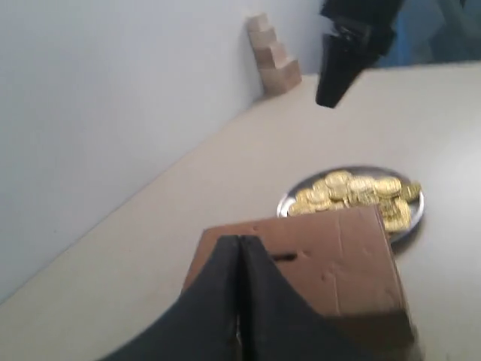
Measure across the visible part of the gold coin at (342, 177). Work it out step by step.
Physical span ≈ 4.1 cm
Opposite edges: (326, 181), (351, 175)
Span in pixels = √((351 - 326)² + (181 - 175)²) = 26 px
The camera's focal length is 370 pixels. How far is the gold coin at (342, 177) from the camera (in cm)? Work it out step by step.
Distance = focal length × physical span / span in pixels = 370 × 4.1 / 26 = 58.3 cm
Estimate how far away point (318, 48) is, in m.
1.305
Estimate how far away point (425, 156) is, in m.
0.593
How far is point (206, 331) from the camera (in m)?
0.067
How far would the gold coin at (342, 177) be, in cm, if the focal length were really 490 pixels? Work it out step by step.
Distance = focal length × physical span / span in pixels = 490 × 4.1 / 26 = 77.3 cm
